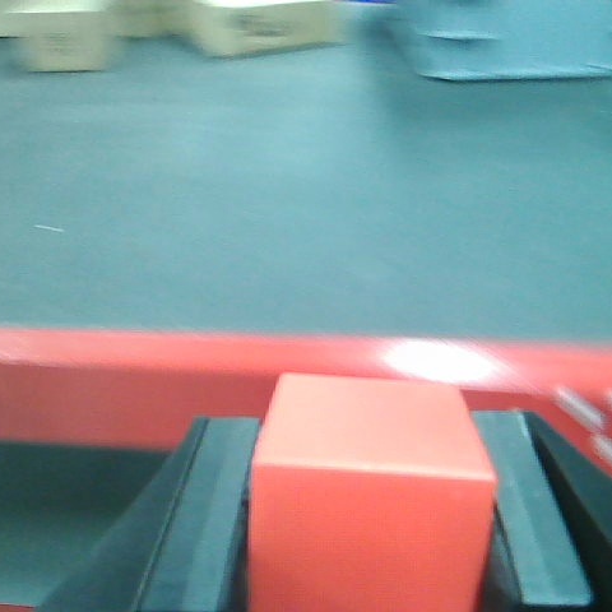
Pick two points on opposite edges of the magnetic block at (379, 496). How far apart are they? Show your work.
Actual span ≈ 3.6 cm
Edge pixels: (250, 491), (494, 502)
Span in the image = √((494 − 250)² + (502 − 491)²) = 244 px
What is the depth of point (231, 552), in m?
0.078
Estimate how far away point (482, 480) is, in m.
0.090
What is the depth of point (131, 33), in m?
1.128
